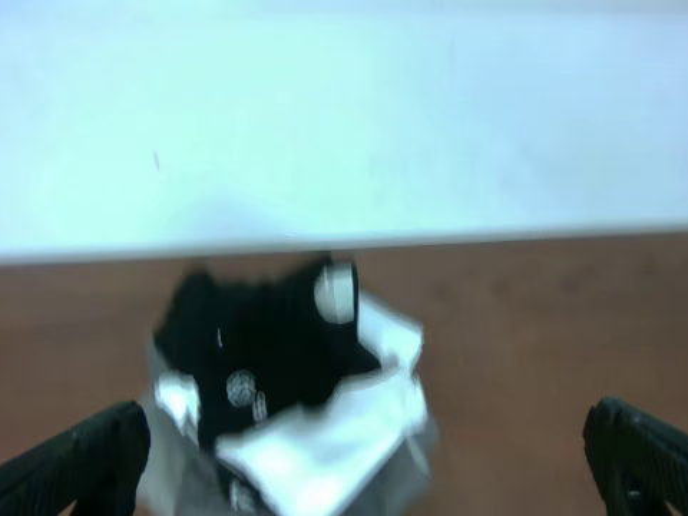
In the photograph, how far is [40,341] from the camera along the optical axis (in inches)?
24.63

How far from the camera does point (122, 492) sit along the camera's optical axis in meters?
0.088

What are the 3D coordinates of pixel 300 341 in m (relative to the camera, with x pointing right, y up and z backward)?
(-0.040, -0.077, -0.431)

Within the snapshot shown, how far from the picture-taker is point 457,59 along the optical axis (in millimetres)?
524

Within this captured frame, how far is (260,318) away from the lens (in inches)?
17.02

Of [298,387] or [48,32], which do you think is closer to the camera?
[298,387]

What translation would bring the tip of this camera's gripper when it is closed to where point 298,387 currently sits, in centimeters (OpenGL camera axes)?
(-4.3, -7.8, -30.9)

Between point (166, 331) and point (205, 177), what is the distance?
25.4cm

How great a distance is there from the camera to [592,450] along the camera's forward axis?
0.300ft

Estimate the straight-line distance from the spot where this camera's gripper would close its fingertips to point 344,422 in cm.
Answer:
35.7

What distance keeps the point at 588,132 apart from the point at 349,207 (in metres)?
0.342

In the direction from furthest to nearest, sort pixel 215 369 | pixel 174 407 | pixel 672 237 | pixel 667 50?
pixel 672 237 → pixel 667 50 → pixel 174 407 → pixel 215 369

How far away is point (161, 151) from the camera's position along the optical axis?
591 millimetres

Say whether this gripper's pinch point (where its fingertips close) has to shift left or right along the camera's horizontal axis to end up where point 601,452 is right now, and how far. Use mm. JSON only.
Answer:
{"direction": "right", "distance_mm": 46}

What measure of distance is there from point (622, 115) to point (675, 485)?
0.651 metres

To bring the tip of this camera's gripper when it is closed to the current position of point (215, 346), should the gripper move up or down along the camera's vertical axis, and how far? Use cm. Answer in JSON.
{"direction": "down", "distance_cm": 4.2}

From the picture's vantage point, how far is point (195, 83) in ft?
1.744

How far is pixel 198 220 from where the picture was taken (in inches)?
26.67

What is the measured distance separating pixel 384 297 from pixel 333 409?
0.258 metres

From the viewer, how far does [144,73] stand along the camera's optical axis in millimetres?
520

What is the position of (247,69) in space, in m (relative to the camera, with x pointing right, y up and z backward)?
(-0.107, 0.209, -0.522)

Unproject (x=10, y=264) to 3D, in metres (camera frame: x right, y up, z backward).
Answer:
(-0.496, -0.010, -0.715)

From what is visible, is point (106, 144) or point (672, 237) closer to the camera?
point (106, 144)

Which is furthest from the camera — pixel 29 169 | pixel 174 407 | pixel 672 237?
pixel 672 237

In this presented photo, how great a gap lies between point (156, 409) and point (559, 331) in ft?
1.692

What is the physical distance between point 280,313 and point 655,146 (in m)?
0.573
